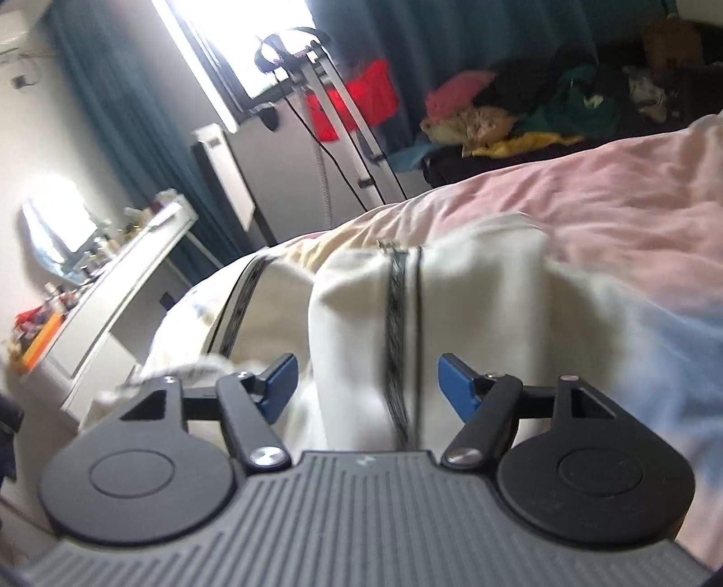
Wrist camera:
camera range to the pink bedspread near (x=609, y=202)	0.30 m
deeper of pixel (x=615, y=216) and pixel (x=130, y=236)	Pixel (x=130, y=236)
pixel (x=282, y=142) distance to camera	1.46 m
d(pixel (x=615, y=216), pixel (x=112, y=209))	2.03 m
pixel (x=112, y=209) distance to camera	1.41 m
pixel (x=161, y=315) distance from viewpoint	1.58 m
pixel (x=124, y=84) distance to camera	1.16 m
